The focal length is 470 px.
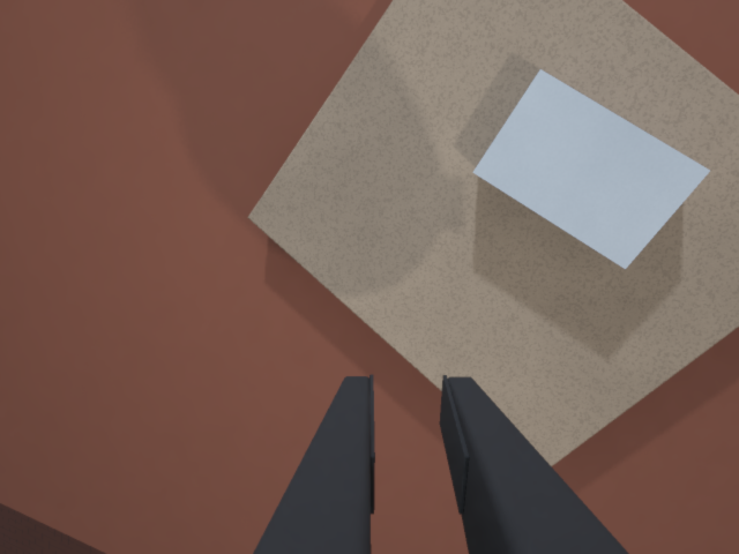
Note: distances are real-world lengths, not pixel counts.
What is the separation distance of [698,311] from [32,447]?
395 mm

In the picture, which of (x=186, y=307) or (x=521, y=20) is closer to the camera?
(x=521, y=20)

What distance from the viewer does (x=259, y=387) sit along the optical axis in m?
0.257

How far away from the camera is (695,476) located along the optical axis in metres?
0.202

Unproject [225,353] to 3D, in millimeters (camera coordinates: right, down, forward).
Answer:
(-78, 42, 258)

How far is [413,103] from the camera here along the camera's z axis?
176 millimetres

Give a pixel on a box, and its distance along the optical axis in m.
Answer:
(489, 254), 0.182 m

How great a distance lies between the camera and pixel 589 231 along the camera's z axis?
0.149m

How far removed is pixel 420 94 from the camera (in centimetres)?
17.5

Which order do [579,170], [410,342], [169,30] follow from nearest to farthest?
[579,170] < [410,342] < [169,30]

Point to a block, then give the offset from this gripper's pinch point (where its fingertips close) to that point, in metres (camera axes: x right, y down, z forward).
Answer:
(588, 170), offset (0.057, -0.063, 0.027)

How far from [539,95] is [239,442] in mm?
233

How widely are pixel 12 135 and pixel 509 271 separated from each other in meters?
0.276

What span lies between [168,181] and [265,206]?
71mm

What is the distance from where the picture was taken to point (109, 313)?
275 mm

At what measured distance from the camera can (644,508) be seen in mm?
212

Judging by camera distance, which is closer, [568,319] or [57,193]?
[568,319]

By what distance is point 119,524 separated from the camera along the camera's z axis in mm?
319

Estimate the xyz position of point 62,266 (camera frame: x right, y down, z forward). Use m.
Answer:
(-0.179, -0.006, 0.276)
